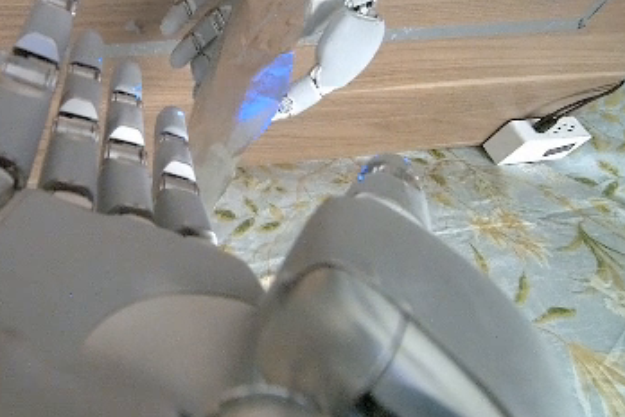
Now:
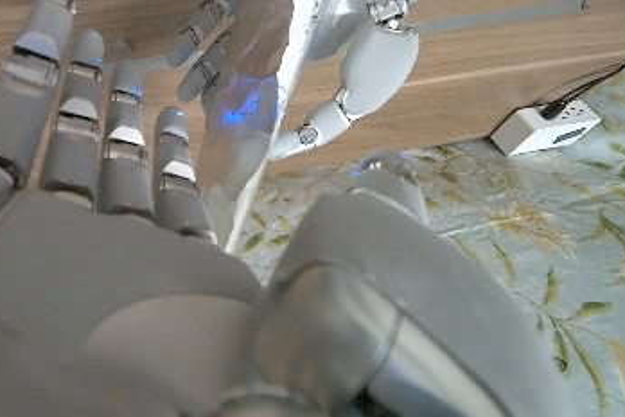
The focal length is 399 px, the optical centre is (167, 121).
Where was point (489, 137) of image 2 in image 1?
[481, 145]
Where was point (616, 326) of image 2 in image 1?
[579, 330]
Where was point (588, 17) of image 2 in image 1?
[585, 35]
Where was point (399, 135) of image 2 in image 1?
[394, 136]
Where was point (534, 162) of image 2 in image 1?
[521, 173]
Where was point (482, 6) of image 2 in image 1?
[481, 17]
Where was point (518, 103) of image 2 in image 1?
[512, 114]
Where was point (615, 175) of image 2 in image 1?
[599, 191]
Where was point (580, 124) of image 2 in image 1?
[571, 140]
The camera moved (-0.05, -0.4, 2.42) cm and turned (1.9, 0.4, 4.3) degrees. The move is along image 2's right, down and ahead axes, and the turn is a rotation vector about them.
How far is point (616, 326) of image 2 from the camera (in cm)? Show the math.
In image 1: (579, 330)
Lens distortion: small, but non-square pixels can throw off triangulation
Depth by eye ≈ 45.8 cm
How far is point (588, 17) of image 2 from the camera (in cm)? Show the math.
In image 1: (585, 35)
Lens distortion: small, but non-square pixels can throw off triangulation
Depth by eye ≈ 55.6 cm
